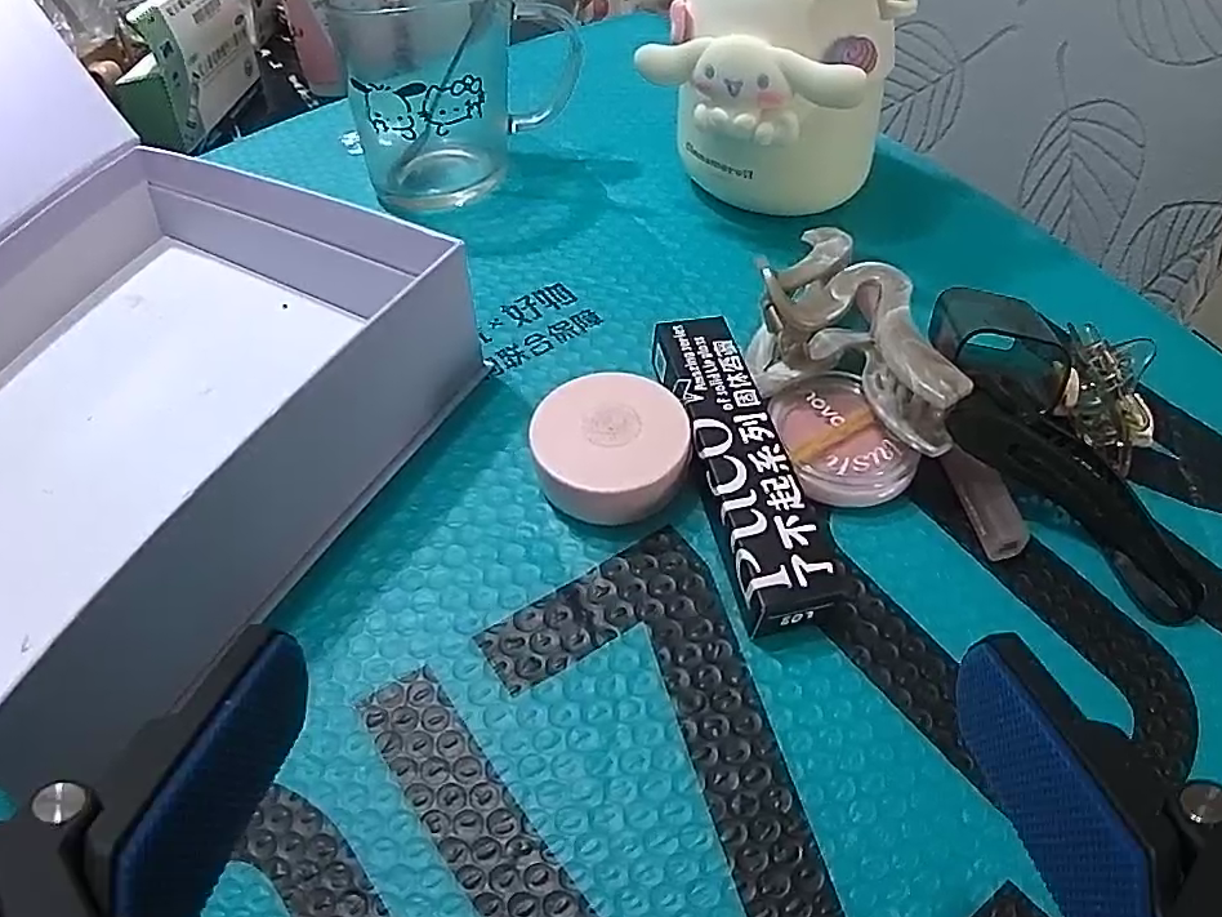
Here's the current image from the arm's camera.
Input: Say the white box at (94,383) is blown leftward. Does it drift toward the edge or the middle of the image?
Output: The edge
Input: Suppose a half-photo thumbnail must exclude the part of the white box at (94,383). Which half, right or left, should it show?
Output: Right
